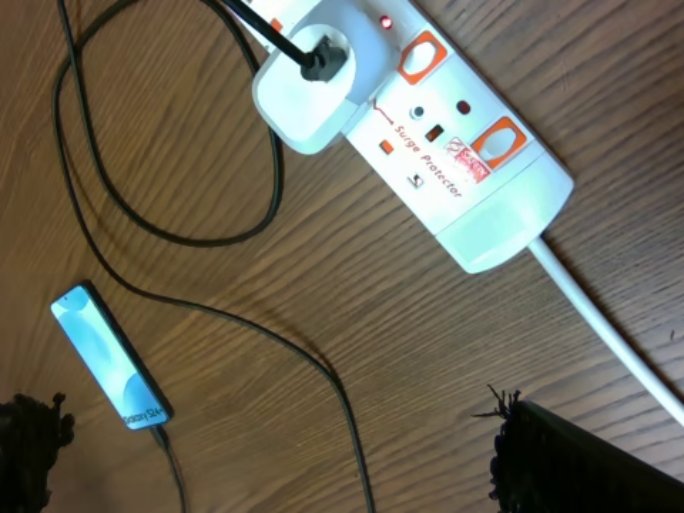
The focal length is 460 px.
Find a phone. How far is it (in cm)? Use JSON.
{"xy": [109, 358], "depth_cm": 45.2}
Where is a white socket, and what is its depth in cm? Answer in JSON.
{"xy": [465, 164], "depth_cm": 22.1}
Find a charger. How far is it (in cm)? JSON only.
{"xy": [318, 59], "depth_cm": 20.1}
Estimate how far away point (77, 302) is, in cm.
44.3
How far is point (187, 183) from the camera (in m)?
0.339
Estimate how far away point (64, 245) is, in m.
0.435
